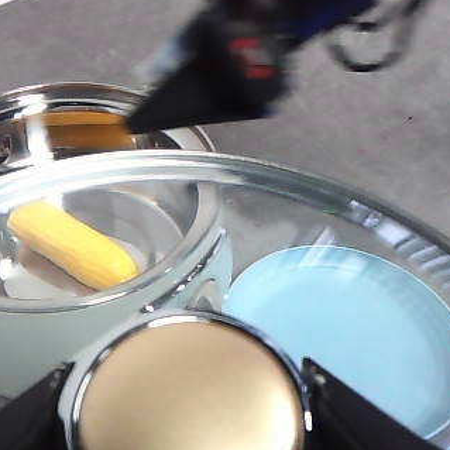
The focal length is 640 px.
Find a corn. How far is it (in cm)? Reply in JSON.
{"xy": [89, 257], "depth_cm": 44.1}
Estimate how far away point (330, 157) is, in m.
0.688
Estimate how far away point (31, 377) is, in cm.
44.7
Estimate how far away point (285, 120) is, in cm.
73.0
